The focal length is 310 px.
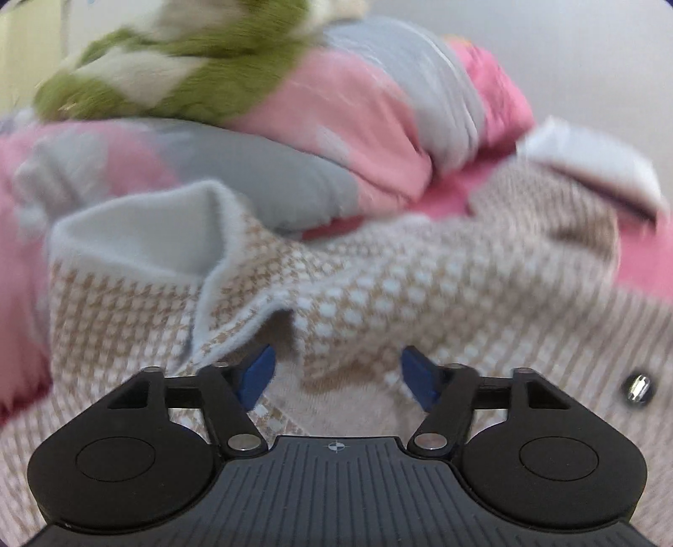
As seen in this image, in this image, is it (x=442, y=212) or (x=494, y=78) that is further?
(x=494, y=78)

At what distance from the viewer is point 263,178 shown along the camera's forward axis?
0.227m

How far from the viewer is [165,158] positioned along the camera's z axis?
0.177 metres

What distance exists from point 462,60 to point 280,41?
42.0cm

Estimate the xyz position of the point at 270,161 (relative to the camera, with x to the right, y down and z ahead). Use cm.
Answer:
(-5.4, -8.9, 23.1)

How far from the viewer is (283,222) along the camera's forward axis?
0.251 metres

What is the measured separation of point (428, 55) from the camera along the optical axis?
327mm

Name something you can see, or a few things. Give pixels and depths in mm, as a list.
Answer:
- pale collar (142, 235): 171 mm

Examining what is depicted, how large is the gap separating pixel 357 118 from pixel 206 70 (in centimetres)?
14.5

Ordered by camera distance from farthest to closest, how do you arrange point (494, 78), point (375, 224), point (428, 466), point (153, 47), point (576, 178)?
point (494, 78)
point (576, 178)
point (375, 224)
point (153, 47)
point (428, 466)

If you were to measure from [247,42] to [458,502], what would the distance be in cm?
26.0

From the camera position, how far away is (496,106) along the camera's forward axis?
1.703 feet

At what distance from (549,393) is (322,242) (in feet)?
0.786

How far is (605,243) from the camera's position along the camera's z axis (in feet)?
0.880

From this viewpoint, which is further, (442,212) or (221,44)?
(442,212)

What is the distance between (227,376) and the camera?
9.8cm

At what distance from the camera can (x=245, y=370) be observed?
0.103 m

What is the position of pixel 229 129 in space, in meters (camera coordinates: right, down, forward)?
(-0.086, -0.114, 0.216)
